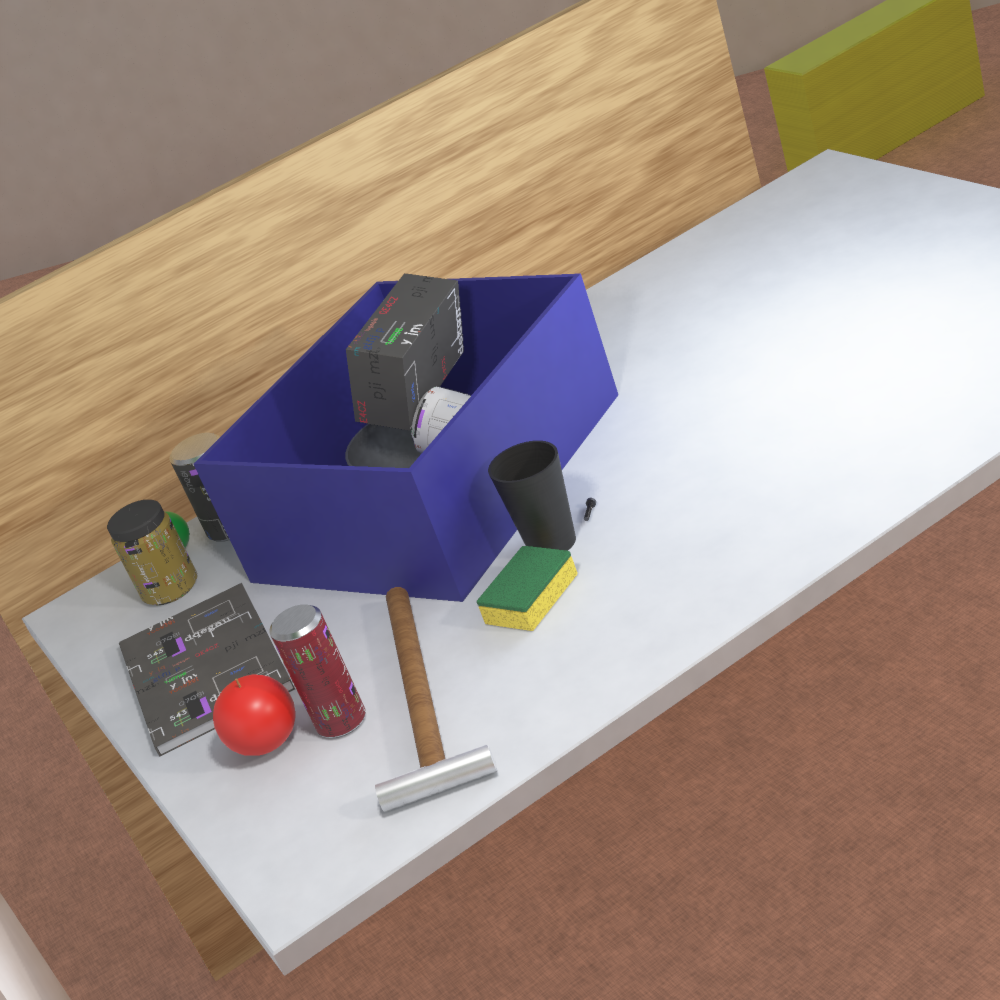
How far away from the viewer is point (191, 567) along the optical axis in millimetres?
1969

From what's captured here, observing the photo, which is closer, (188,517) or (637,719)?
(637,719)

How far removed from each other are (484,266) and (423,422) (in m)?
0.644

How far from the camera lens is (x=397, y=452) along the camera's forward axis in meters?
2.055

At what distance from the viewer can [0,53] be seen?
5276 millimetres

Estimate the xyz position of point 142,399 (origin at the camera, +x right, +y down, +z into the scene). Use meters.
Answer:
(-0.481, -0.135, 2.248)

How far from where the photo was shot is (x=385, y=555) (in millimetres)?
1794

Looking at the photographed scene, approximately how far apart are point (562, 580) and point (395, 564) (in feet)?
0.619

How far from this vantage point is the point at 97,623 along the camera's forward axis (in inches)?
77.72

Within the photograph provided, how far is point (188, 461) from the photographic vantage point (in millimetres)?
1978

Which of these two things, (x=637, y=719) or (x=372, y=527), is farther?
(x=372, y=527)

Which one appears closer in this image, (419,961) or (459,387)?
(459,387)

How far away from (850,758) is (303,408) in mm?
1114

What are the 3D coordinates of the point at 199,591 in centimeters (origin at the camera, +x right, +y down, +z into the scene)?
(-35.3, 10.7, 196.3)

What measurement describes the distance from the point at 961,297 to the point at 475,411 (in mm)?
626

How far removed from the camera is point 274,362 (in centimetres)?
233.2

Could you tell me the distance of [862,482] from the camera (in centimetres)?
173.7
